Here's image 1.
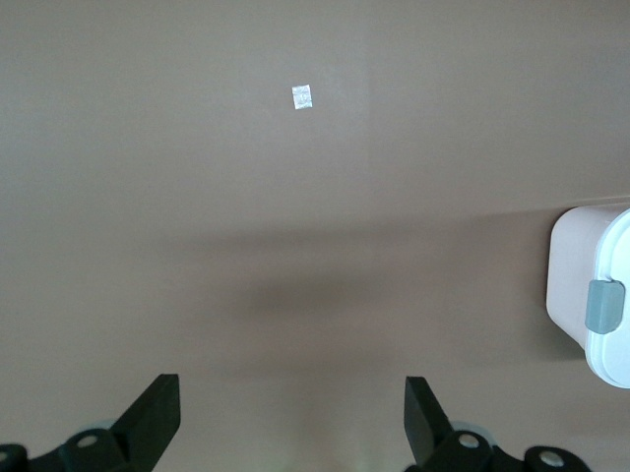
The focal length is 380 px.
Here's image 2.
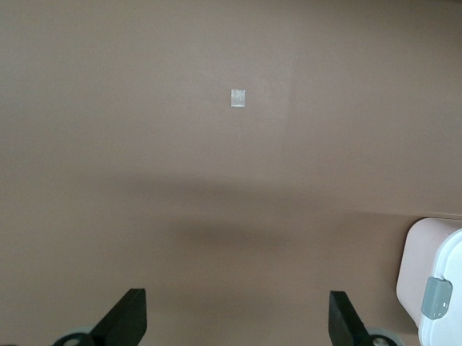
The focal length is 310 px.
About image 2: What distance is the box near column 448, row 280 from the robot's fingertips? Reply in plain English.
The box near column 448, row 280 is located 0.445m from the end effector's fingertips.
